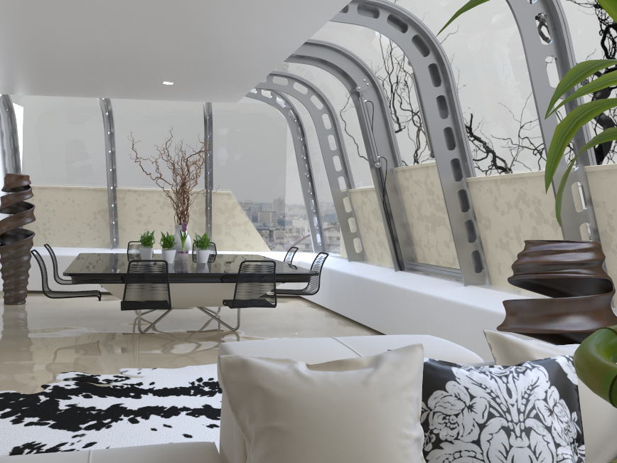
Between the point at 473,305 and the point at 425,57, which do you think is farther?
the point at 425,57

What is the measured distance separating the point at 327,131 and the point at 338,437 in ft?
24.1

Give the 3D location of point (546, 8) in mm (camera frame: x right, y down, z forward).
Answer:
(1630, -1521, 4278)

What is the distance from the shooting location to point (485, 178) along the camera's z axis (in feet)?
18.1

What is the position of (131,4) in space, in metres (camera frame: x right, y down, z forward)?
(-1.34, -1.72, 4.78)

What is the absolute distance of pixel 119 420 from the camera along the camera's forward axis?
4.01 m

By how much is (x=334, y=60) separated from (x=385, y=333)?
3.09m

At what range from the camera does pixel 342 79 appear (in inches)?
280

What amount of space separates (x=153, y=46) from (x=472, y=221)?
3436mm

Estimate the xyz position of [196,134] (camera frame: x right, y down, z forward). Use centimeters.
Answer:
(-180, -155, 1015)

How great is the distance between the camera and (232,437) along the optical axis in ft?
7.11

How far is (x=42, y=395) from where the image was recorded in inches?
178

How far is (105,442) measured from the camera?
362cm

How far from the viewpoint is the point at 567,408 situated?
1866mm

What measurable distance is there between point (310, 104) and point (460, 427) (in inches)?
285

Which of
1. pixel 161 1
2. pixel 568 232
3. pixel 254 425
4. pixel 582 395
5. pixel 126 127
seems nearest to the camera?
pixel 254 425

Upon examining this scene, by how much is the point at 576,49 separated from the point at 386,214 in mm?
3366

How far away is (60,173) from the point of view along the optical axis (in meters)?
10.2

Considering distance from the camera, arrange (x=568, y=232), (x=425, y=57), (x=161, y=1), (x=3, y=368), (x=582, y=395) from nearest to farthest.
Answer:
(x=582, y=395) < (x=568, y=232) < (x=161, y=1) < (x=3, y=368) < (x=425, y=57)

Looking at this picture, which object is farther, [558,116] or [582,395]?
[558,116]

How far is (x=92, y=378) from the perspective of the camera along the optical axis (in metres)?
5.03

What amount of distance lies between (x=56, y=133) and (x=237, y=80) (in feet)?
13.7

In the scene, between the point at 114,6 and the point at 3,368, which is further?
the point at 3,368
